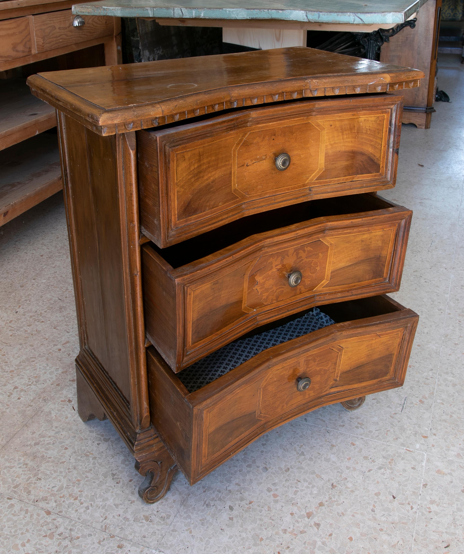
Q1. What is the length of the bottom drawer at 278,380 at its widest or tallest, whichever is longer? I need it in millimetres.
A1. 551

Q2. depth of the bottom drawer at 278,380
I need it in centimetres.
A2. 162.6

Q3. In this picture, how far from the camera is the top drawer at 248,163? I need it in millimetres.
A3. 1473

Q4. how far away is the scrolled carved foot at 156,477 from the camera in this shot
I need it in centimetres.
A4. 165.4

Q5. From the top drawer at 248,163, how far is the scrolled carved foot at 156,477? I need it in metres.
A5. 0.642

